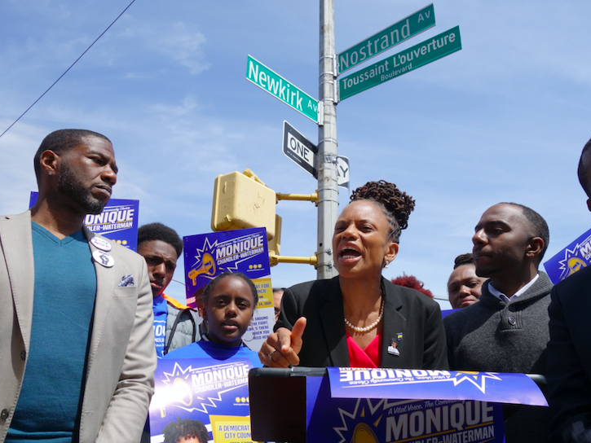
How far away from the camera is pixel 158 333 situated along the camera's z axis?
179 inches

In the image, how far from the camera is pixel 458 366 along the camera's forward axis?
2892 millimetres

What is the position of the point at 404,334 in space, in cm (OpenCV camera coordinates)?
(53, 54, 254)

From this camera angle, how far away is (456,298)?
16.1 feet

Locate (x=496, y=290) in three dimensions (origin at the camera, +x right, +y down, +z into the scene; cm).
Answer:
(118, 41, 309)

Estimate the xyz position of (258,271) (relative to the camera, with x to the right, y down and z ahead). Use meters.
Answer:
(-0.38, 0.52, 5.52)

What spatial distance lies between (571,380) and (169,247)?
403 cm

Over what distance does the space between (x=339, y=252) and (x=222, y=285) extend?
1568 mm

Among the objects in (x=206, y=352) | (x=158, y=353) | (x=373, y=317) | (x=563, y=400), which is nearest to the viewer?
(x=563, y=400)

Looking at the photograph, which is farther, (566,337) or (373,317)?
(373,317)

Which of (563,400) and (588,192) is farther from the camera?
(588,192)

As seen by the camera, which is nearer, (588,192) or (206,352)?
(588,192)

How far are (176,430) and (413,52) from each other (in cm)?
473

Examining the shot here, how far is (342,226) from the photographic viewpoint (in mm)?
2923

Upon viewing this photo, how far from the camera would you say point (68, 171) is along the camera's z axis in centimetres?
270

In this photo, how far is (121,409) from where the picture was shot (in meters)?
2.37

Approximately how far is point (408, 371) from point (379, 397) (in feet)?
0.55

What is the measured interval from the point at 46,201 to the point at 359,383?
6.30ft

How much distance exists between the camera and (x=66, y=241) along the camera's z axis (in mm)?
2586

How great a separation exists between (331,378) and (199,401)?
5.62ft

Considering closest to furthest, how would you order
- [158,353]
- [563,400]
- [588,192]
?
[563,400] → [588,192] → [158,353]

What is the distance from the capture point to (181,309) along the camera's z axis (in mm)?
4957

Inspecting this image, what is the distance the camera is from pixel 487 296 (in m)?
3.05
